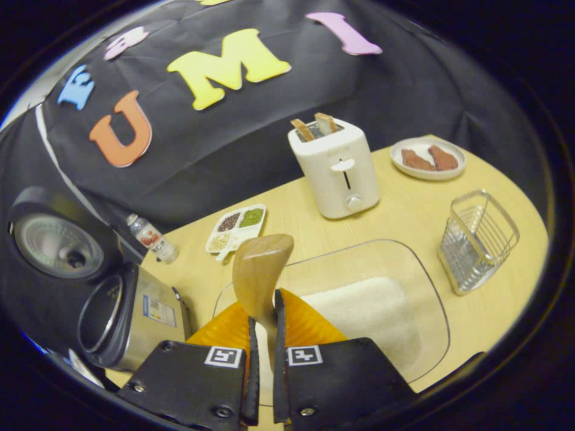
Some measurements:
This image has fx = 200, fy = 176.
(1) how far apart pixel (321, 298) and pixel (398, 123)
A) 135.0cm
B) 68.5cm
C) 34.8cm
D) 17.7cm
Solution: B) 68.5cm
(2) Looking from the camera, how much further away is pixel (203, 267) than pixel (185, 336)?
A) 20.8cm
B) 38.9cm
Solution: A) 20.8cm
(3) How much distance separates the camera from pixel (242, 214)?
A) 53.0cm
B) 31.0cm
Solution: A) 53.0cm
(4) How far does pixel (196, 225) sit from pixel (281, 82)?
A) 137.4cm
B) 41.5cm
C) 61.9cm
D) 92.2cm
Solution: C) 61.9cm
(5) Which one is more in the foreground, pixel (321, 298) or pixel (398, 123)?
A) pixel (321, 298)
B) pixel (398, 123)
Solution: A) pixel (321, 298)
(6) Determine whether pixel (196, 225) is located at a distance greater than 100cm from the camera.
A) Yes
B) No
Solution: B) No
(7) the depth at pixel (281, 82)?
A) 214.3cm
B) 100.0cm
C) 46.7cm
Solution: C) 46.7cm
